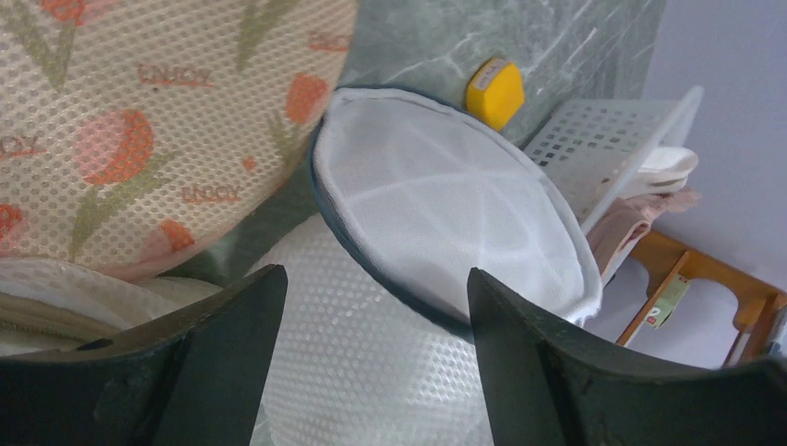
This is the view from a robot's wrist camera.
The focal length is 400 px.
- Quick sanity check: is the laundry bag at (165, 93) closer than 4 centimeters to the end effector tips?
(A) Yes
(B) No
- (B)
- How far do the fingertips need to slide left or right to match up with the white basket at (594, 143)?
(A) 17.6 centimeters left
(B) 17.6 centimeters right
- (B)
- Is the white basket still farther away than 10 centimeters along the line the tool tip is pointing?
(A) No
(B) Yes
- (B)
